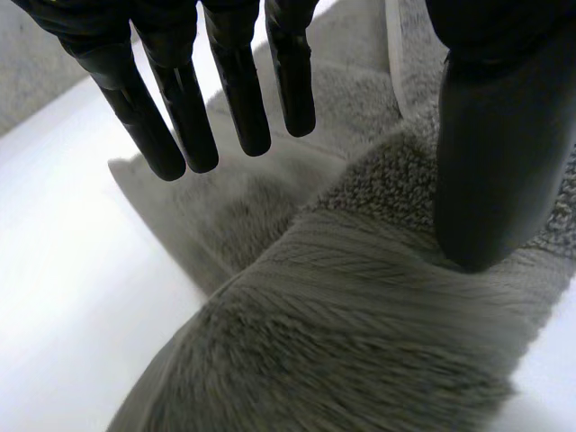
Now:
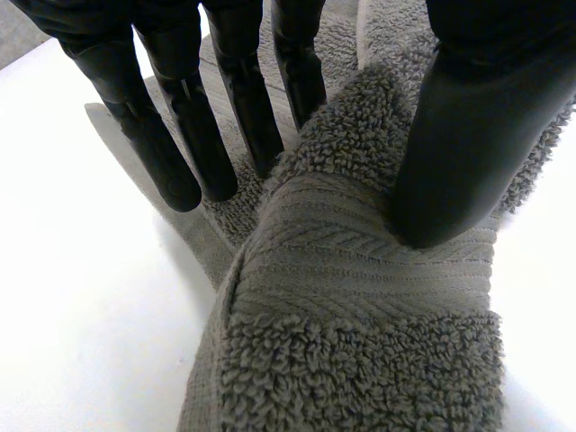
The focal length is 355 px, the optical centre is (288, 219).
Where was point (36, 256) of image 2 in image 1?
[62, 316]
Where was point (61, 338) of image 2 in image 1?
[89, 407]
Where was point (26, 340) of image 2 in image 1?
[53, 409]
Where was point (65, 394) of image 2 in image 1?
out of view
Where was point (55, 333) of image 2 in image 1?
[83, 401]
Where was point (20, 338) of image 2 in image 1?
[47, 407]
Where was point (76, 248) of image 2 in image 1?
[102, 307]
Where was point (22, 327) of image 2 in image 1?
[49, 394]
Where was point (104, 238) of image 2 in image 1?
[130, 295]
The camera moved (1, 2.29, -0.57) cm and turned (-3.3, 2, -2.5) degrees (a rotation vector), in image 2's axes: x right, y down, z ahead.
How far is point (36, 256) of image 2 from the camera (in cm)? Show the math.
In image 1: (62, 316)
Lens distortion: small
Corrected for the turn = (62, 316) rotated by (3.3, -2, 2.5) degrees = (44, 286)
Parallax in y = 286 - 256 = 30 px
Pixels from centre = 286 - 219 = 67 px
Depth = (focal length * move down - pixels from centre * move ahead) / parallax = (355 * 2.29 - 67 * (-0.57)) / 30 = (812.95 - (-38.19)) / 30 = 851.14 / 30 = 28.4 cm
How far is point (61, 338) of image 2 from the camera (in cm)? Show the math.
In image 1: (89, 407)
Lens distortion: small
Corrected for the turn = (89, 407) rotated by (3.3, -2, 2.5) degrees = (71, 376)
Parallax in y = 376 - 338 = 38 px
Pixels from centre = 376 - 219 = 157 px
Depth = (focal length * move down - pixels from centre * move ahead) / parallax = (355 * 2.29 - 157 * (-0.57)) / 38 = (812.95 - (-89.49)) / 38 = 902.44 / 38 = 23.7 cm
